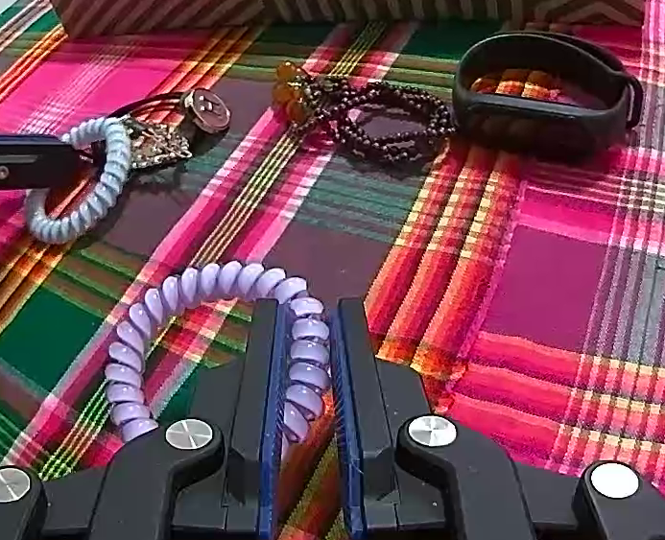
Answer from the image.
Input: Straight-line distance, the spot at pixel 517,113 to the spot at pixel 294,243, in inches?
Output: About 3.2 inches.
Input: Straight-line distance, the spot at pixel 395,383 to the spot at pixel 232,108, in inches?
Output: About 6.9 inches.
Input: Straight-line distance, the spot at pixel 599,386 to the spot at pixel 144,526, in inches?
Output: About 4.5 inches.
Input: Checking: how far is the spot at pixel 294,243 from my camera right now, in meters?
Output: About 0.185 meters.
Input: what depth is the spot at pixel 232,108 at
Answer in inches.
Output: About 9.3 inches.
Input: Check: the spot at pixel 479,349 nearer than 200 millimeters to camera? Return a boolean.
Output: True
